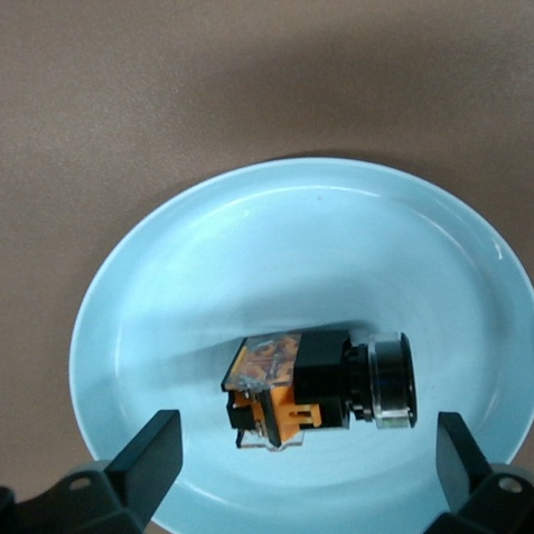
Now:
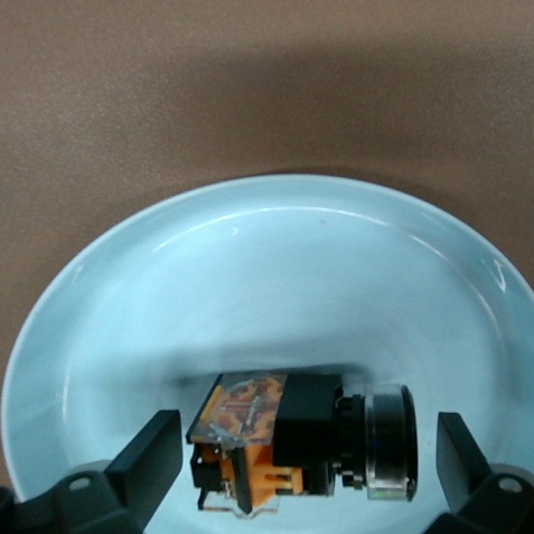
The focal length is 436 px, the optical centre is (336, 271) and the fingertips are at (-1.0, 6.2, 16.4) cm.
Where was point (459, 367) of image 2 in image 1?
[451, 316]
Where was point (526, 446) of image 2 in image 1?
[515, 381]
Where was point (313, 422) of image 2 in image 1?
[325, 367]
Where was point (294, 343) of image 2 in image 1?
[307, 306]
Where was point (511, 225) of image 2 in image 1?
[485, 186]
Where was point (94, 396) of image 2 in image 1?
[141, 362]
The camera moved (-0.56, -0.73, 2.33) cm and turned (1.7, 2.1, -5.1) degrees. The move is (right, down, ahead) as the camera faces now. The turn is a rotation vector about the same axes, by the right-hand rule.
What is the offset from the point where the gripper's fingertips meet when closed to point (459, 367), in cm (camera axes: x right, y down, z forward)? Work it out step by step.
Match in image 1: (451, 316)
Lens distortion: small
Corrected for the turn = (451, 316) rotated by (-1.7, -2.1, 5.1) degrees = (430, 338)
Shift in x = 430 − 459 = -29 px
Pixels from centre = 430 − 336 = 94 px
Depth = (focal length × move right − pixels from centre × move ahead) ÷ shift = (436 × (-0.56) − 94 × 2.33) ÷ (-29) = (-244.16 − 219.02) ÷ (-29) = -463.18 ÷ (-29) = 16.0 cm
Right of the camera = (x − centre x) × depth ÷ focal length = (459 − 336) × 16.0 ÷ 436 = 4.5 cm
Down from the camera = (y − centre y) × depth ÷ focal length = (367 − 271) × 16.0 ÷ 436 = 3.5 cm
Offset = (right, down, depth) − fingertips = (4.5, 3.5, 16.0) − (-1.0, 6.2, 16.4) = (5.5, -2.7, -0.4) cm
Would closing now pinch that exact spot? no
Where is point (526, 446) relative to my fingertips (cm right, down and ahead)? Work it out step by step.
Match in image 1: (515, 381)
Lens distortion: small
Corrected for the turn = (515, 381) rotated by (-1.7, -2.1, 5.1) degrees = (487, 408)
Shift in x = 487 − 526 = -39 px
Pixels from centre = 487 − 336 = 151 px
Depth = (focal length × move right − pixels from centre × move ahead) ÷ shift = (436 × (-0.56) − 151 × 2.33) ÷ (-39) = (-244.16 − 351.83) ÷ (-39) = -595.99 ÷ (-39) = 15.3 cm
Right of the camera = (x − centre x) × depth ÷ focal length = (526 − 336) × 15.3 ÷ 436 = 6.7 cm
Down from the camera = (y − centre y) × depth ÷ focal length = (446 − 271) × 15.3 ÷ 436 = 6.1 cm
Offset = (right, down, depth) − fingertips = (6.7, 6.1, 15.3) − (-1.0, 6.2, 16.4) = (7.7, -0.1, -1.1) cm
Would closing now pinch that exact spot? no
